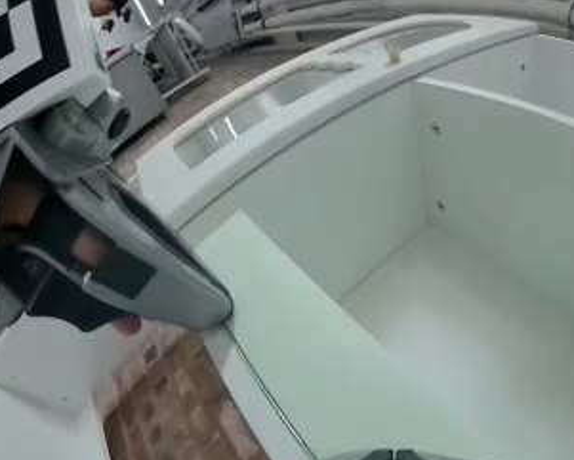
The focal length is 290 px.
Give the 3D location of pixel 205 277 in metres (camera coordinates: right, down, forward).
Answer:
(-0.046, 0.025, 0.166)

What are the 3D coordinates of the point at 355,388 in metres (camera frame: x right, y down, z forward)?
(0.028, 0.071, 0.115)

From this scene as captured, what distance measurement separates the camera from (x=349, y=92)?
303mm

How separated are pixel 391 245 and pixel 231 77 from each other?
244.7 cm

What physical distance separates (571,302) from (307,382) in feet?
1.183

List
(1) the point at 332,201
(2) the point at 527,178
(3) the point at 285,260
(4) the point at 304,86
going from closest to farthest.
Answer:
(3) the point at 285,260 < (2) the point at 527,178 < (1) the point at 332,201 < (4) the point at 304,86

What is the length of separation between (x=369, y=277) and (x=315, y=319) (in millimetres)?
318

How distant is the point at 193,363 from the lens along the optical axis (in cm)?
59.4

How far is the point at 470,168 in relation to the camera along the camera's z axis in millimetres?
311

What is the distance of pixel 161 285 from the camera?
0.450 ft

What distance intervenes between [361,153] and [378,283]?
7.90 inches

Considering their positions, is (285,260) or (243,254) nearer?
(285,260)

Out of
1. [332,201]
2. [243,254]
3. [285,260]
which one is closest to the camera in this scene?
[285,260]

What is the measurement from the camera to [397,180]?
39.0 cm

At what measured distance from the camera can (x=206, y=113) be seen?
50.1 cm

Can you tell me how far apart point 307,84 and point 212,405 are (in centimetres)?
55.8

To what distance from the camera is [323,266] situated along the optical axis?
0.391 m

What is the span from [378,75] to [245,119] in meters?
0.183

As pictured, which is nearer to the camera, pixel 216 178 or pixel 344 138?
pixel 216 178

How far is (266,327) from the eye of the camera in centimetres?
16.1

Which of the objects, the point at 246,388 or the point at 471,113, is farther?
the point at 471,113

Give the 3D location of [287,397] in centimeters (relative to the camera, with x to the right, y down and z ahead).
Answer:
(-0.4, 8.1, 13.1)

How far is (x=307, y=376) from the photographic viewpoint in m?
0.131
